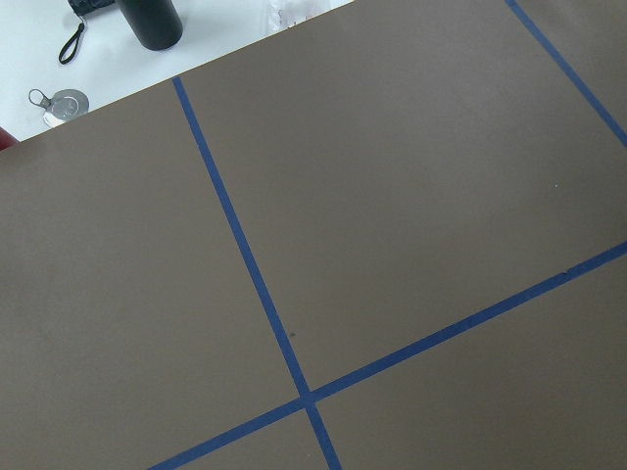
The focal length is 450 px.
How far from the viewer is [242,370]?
0.433m

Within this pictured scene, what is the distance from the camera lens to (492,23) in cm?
53.5

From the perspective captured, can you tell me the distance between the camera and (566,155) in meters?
0.473

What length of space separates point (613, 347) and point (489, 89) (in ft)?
0.956

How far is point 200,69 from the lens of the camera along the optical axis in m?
0.552

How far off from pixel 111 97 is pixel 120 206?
0.263 m

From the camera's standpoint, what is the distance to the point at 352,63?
53.5 centimetres

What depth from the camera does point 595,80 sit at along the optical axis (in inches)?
19.60

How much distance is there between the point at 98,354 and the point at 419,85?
44.7cm

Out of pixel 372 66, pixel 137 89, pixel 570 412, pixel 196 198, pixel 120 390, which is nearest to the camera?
pixel 570 412

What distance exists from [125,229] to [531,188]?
0.429 m

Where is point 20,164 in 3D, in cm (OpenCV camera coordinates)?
(-34.5, -8.6, 53.2)

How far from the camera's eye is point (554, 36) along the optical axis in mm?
521

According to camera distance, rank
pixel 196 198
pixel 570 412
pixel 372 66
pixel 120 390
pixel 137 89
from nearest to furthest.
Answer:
pixel 570 412
pixel 120 390
pixel 196 198
pixel 372 66
pixel 137 89

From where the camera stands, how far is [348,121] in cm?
51.0

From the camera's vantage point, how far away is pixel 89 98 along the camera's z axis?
680mm

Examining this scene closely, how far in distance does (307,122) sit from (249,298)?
207 mm

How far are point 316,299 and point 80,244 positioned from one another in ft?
0.866

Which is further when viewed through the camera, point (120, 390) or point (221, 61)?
point (221, 61)

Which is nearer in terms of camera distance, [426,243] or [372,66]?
[426,243]

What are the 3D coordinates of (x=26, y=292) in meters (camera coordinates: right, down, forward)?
(-0.303, 0.058, 0.479)

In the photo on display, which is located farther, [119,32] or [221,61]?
[119,32]

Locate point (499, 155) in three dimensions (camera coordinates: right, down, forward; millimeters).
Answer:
(196, -86, 480)
